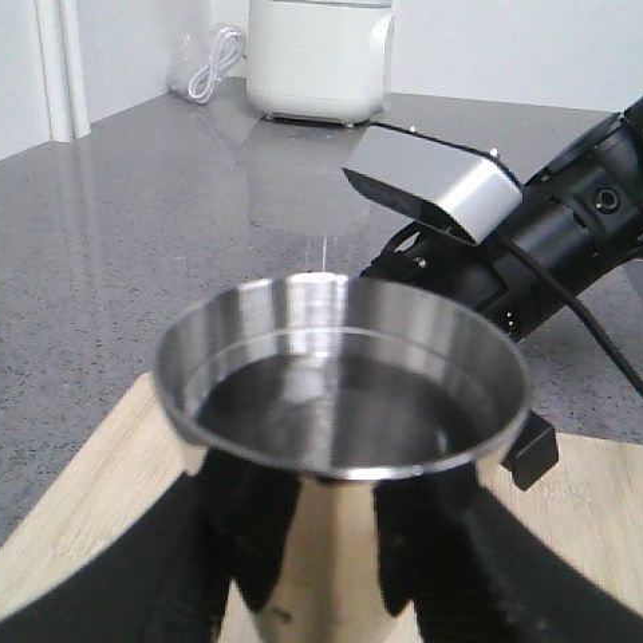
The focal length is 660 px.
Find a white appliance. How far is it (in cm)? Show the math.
Pixel: (320, 60)
Edges: (247, 63), (390, 63)
Apparent span = 390 - 247 = 143 px
Actual span ≈ 20.7 cm
Distance from the camera = focal length × actual span / apparent span = 660 × 20.7 / 143 = 95.5 cm
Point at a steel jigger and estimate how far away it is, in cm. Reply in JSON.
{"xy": [340, 390], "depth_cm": 10.9}
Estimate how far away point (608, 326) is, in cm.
46.5
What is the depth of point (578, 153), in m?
0.313
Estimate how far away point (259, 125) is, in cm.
94.3
